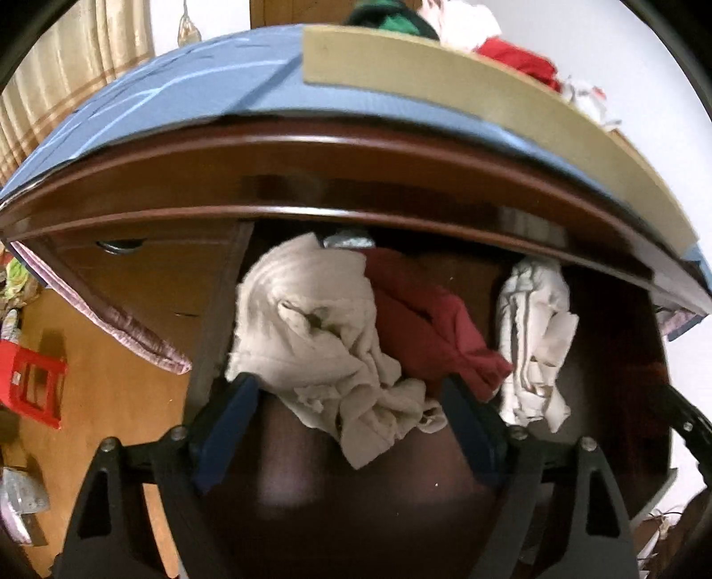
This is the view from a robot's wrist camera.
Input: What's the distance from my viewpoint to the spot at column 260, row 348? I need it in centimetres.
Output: 11.3 cm
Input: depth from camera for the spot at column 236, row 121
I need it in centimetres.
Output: 7.7 cm
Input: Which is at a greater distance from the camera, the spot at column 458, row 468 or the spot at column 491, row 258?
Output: the spot at column 491, row 258
